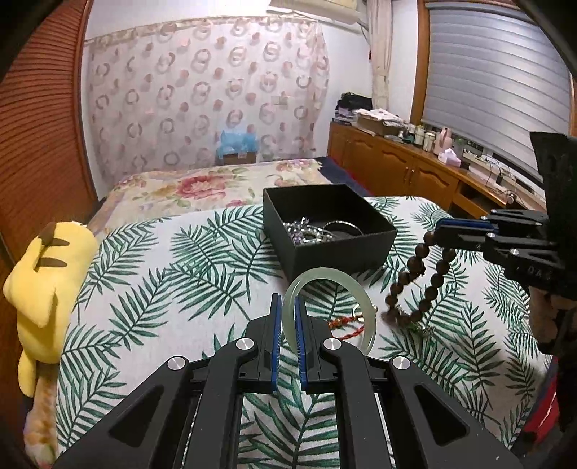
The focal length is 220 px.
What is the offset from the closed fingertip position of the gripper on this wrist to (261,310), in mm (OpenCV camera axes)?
(-25, 28, 77)

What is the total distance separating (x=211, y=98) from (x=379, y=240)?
2005 millimetres

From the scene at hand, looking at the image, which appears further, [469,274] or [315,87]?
[315,87]

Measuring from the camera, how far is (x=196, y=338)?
0.575 feet

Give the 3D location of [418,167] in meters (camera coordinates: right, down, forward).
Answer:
(0.890, -0.533, 1.256)

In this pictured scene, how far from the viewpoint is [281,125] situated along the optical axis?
6.272 feet

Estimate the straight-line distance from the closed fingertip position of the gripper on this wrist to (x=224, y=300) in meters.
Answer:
0.106

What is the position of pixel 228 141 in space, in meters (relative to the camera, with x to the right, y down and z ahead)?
(-0.542, -0.953, 1.823)

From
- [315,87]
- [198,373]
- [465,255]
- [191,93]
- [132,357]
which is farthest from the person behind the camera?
[315,87]

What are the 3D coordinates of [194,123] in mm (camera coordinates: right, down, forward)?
(-829, -1087, 1633)

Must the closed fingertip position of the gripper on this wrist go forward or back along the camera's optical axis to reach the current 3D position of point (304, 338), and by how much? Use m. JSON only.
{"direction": "back", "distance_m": 0.046}

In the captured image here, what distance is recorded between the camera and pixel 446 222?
0.151 meters

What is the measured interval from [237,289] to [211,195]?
886mm

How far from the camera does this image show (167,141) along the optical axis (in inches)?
63.81

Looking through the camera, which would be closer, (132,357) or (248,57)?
(132,357)

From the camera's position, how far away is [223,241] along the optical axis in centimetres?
28.4

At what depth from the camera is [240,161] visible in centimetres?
175.9

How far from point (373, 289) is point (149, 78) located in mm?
2167

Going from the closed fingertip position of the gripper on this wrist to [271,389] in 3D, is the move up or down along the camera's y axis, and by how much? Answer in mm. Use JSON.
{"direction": "down", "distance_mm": 17}

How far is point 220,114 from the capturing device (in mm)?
1683

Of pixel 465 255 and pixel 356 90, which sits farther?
pixel 356 90

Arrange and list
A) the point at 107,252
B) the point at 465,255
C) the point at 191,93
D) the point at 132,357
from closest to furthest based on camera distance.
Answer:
the point at 132,357, the point at 107,252, the point at 465,255, the point at 191,93

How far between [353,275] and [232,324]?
147 mm

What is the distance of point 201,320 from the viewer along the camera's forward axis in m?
0.191

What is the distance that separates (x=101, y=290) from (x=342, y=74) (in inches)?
98.48

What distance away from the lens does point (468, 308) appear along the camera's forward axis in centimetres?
20.9

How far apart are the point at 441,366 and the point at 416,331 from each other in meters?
0.050
